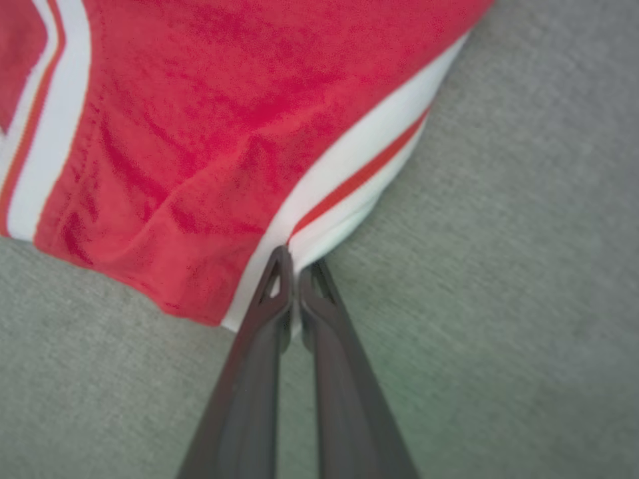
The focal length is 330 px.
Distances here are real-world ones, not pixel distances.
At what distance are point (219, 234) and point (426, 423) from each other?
0.085 meters

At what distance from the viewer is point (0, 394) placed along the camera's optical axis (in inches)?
3.86

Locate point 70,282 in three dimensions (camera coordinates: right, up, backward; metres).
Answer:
(-0.077, -0.013, -0.094)

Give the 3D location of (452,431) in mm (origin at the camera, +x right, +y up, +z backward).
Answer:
(41, -59, -102)

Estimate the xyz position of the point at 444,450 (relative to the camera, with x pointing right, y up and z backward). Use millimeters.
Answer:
(39, -66, -103)

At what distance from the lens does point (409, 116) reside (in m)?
0.092

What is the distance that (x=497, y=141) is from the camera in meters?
0.099

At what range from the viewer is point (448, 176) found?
0.098 metres

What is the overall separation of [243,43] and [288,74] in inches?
0.61

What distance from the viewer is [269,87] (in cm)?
9.1

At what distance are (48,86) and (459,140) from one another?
4.84 inches

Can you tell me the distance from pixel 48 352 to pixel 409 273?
4.62 inches

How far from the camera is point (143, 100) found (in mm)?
90

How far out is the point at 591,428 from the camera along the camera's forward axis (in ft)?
0.347

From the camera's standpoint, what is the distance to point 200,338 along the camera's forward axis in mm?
96

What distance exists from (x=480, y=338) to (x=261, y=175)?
81 millimetres

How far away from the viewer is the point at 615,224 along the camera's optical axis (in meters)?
0.103

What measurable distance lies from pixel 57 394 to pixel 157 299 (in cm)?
5.2
